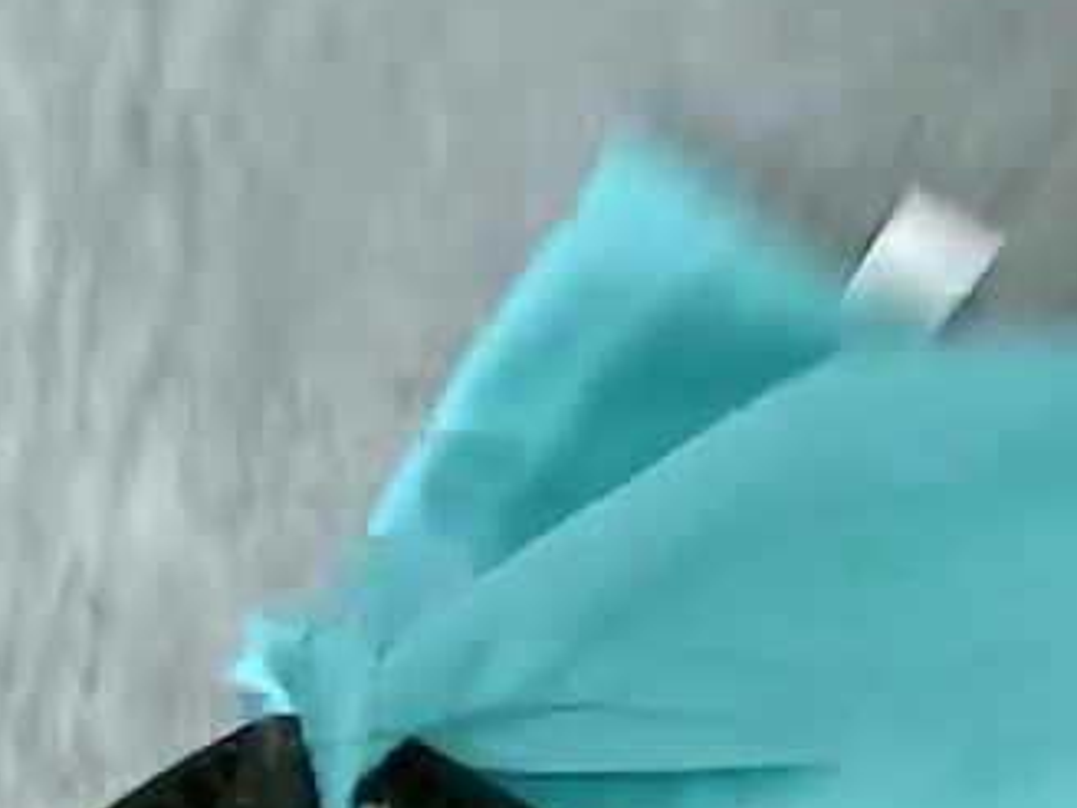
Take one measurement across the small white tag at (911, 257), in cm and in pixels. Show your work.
True span ≈ 1.5 cm
Endpoints: (875, 235), (974, 295)
Span in the image = √((974 − 875)² + (295 − 235)²) = 116 px
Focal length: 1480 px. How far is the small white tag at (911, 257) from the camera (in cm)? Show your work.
Depth = focal length × true span / span in the image = 1480 × 1.5 / 116 = 19.1 cm
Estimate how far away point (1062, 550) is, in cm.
15.9
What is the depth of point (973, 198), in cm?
18.5
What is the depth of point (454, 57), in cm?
18.2
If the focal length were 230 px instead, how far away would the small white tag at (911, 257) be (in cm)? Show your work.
Depth = focal length × true span / span in the image = 230 × 1.5 / 116 = 3.0 cm
